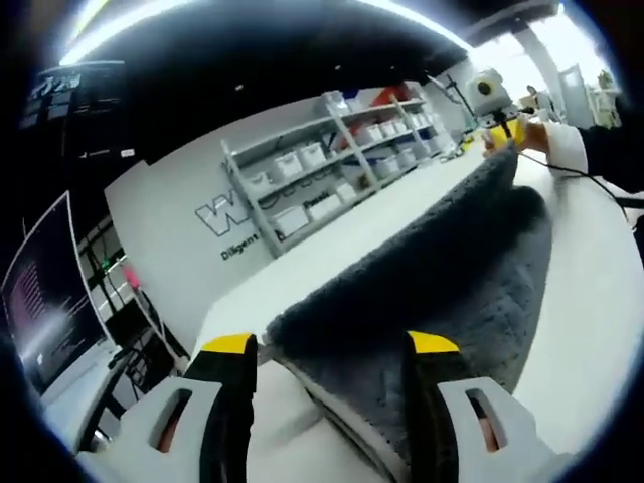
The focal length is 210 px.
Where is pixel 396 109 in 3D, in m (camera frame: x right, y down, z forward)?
(1.319, -2.438, 3.249)

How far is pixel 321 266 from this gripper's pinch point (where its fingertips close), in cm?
43.4

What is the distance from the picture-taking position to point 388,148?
3.748m

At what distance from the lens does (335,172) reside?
10.438 ft

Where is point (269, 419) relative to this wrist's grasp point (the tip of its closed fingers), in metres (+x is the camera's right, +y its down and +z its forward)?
(-0.053, 0.125, 0.026)

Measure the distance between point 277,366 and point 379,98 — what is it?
496.8cm

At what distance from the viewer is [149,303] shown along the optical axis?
5.833 feet

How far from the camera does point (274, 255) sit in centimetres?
269.9

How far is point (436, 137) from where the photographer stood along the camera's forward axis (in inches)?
146.48

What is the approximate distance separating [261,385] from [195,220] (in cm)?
266.7

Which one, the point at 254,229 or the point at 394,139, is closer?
the point at 254,229

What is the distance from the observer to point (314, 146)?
7.713 ft

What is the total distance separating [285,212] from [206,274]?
1256 millimetres

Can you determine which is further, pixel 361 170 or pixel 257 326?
pixel 361 170

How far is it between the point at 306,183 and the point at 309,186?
0.202 feet

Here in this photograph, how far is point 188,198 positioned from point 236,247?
3.017ft

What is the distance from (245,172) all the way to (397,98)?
393.9 centimetres

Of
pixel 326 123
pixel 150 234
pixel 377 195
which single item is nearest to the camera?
pixel 377 195

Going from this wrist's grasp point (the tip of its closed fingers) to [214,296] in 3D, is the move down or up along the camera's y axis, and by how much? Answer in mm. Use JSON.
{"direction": "down", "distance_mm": 643}

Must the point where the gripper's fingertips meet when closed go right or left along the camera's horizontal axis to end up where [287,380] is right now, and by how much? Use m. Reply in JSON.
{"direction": "left", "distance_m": 0.041}

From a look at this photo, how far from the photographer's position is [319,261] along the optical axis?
608mm

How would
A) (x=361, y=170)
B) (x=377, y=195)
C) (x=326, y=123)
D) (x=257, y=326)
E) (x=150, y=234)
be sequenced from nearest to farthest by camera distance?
(x=257, y=326) < (x=377, y=195) < (x=150, y=234) < (x=326, y=123) < (x=361, y=170)

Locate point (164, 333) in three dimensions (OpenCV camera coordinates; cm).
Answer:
(-190.1, 109.2, 180.6)

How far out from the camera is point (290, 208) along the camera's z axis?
2.451 meters

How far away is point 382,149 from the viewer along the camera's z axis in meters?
3.684

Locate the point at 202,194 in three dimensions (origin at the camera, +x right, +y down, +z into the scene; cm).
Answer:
(-158.5, -59.7, 238.5)

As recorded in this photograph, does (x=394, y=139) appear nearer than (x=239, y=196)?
No
